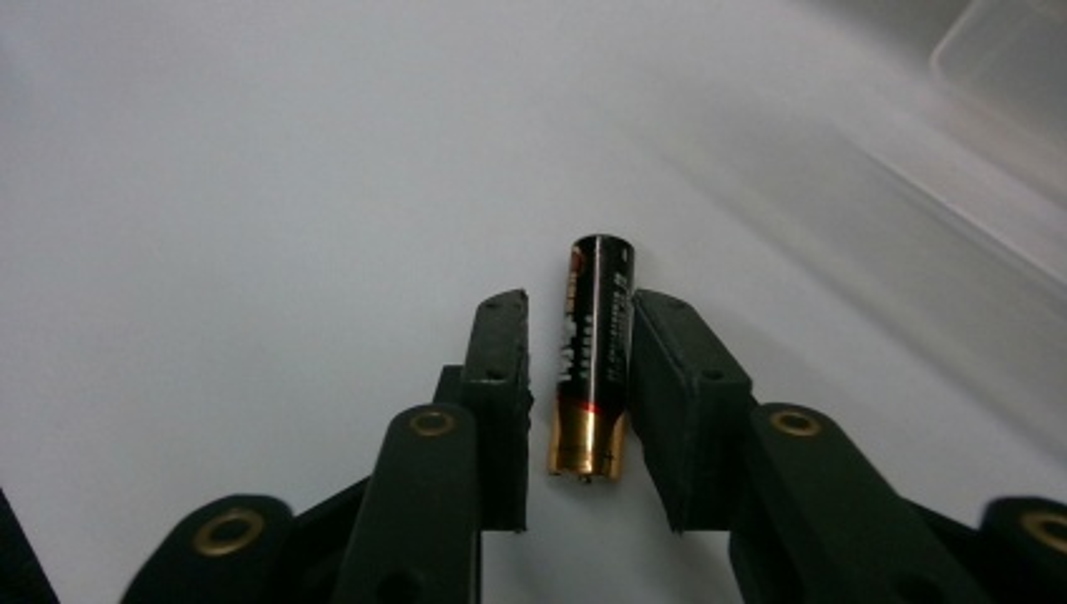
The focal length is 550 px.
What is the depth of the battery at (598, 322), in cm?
11.5
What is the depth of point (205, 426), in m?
0.121
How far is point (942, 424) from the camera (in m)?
0.110
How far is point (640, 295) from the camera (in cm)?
10.7
